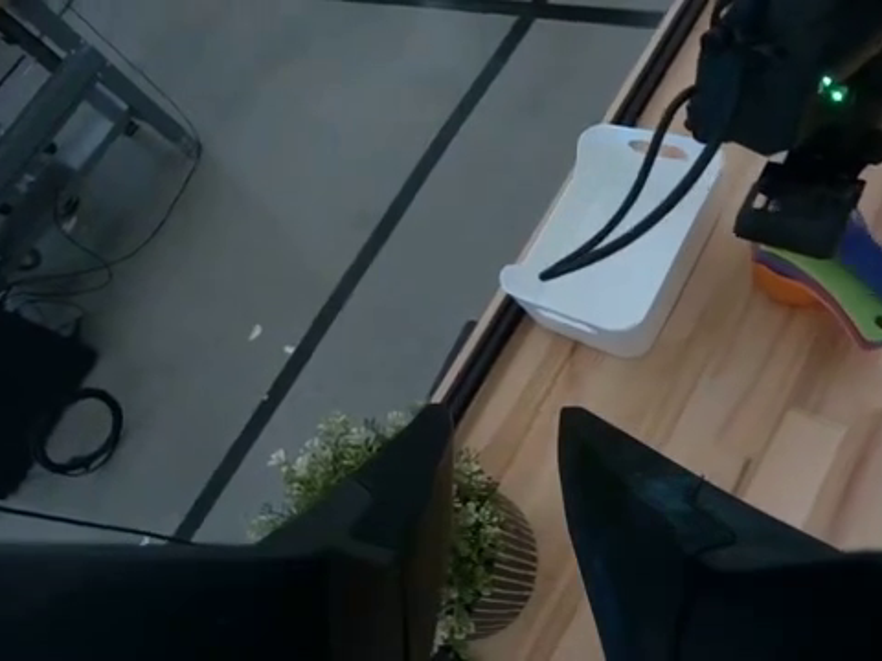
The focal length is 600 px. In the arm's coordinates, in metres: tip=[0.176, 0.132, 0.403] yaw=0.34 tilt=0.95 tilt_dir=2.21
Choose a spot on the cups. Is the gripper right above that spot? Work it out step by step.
Cups: pixel (836, 296)
Spot straight below the gripper: (694, 626)
Error right in the picture ≈ 0.144 m
Error up in the picture ≈ 0.207 m
Picture right, in the arm's axes = (cos(yaw), sin(yaw)) = (cos(0.34), sin(0.34)) = (0.943, 0.333)
Picture up, in the arm's axes = (-sin(yaw), cos(yaw)) = (-0.333, 0.943)
Move = error right × picture right + error up × picture up = 0.144 × (0.943, 0.333) + 0.207 × (-0.333, 0.943) = (0.067, 0.243) m
Goal = tip + move = (0.176, 0.132) + (0.067, 0.243) = (0.243, 0.375) m
Length of the move = √(0.067² + 0.243²) = 0.252 m
Lined up (within 0.02 m)? 0.252 ≥ 0.02, so no
